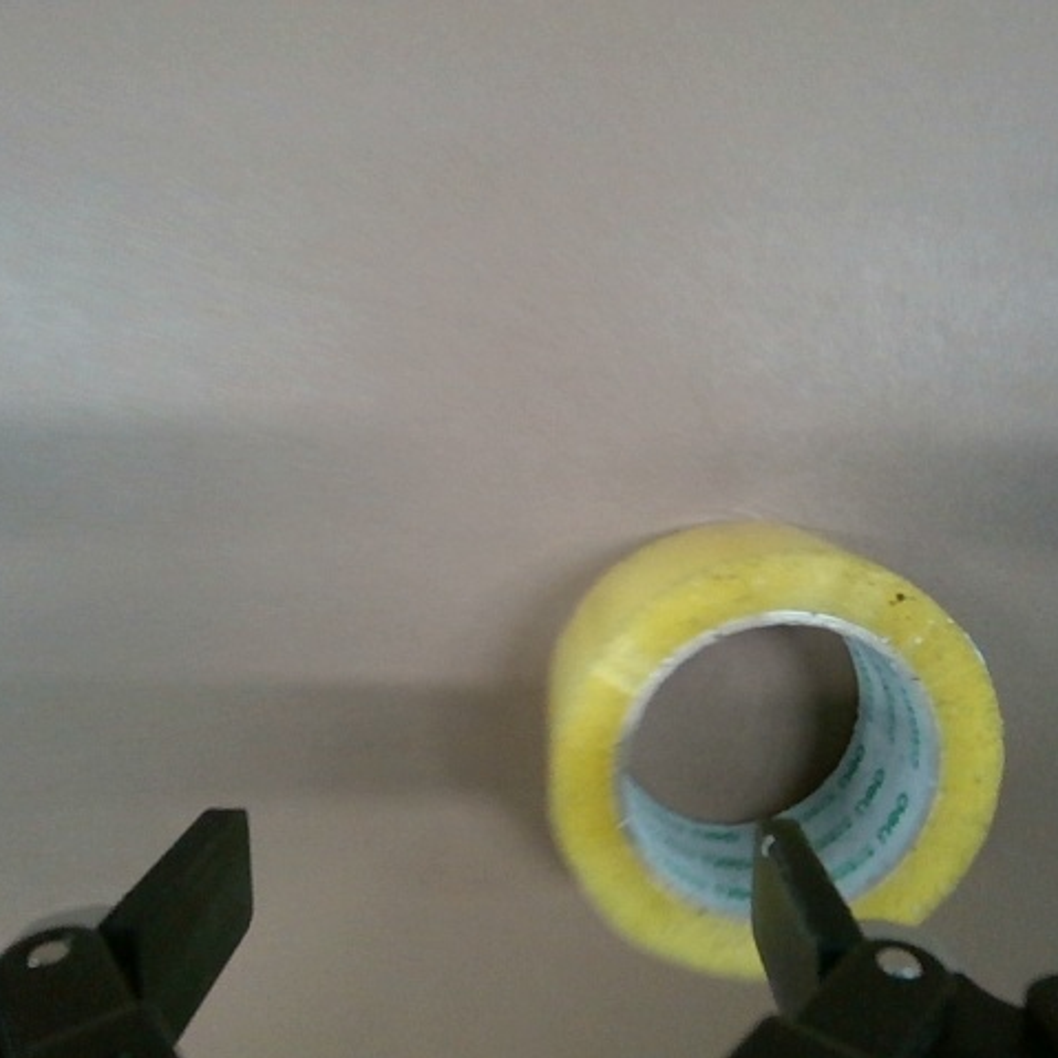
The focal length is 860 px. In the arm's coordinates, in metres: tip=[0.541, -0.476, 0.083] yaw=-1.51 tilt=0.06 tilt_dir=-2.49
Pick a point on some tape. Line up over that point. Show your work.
Tape: pixel (895, 822)
Going straight down, the gripper lands at: (511, 713)
Offset right in the image ≈ 0.097 m
Offset up in the image ≈ -0.018 m
Image right, in the arm's axes = (cos(yaw), sin(yaw)) = (cos(-1.51), sin(-1.51)) = (0.061, -0.998)
Image up, in the arm's axes = (-sin(yaw), cos(yaw)) = (0.998, 0.061)
Move = offset right · image right + offset up · image up = 0.097 · (0.061, -0.998) + (-0.018) · (0.998, 0.061) = (-0.012, -0.098) m
Goal = tip + move = (0.541, -0.476) + (-0.012, -0.098) = (0.529, -0.574) m
Length of the move = √((-0.012)² + (-0.098)²) = 0.099 m
Lined up already (within 0.02 m)? 0.099 ≥ 0.02, so no
